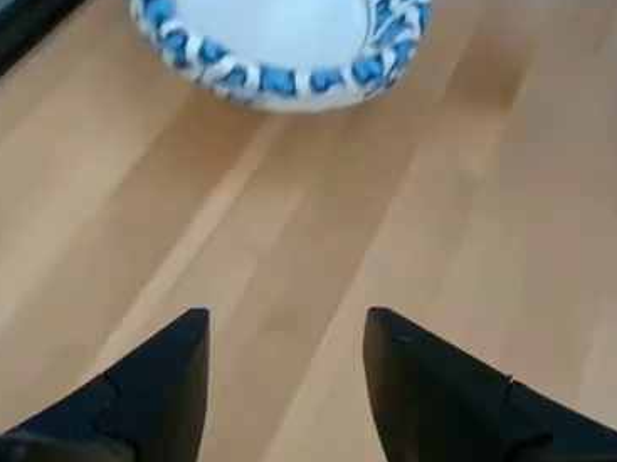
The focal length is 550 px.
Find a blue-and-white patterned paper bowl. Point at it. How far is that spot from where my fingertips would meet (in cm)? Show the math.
Where the fingertips would meet: pixel (285, 330), depth ≈ 11.0 cm
Blue-and-white patterned paper bowl: pixel (281, 10), depth ≈ 36.1 cm
Forward = object depth - fingertip depth = 36.1 - 11.0 = 25.1 cm
Right of the fingertips ≈ 2.1 cm
Down from the fingertips ≈ -16.9 cm
Total distance = √(forward² + right² + down²) = √(25.1² + 2.1² + (-16.9)²) = 30.3 cm
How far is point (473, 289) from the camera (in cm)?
32.1
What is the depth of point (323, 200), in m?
0.329
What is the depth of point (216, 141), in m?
0.333
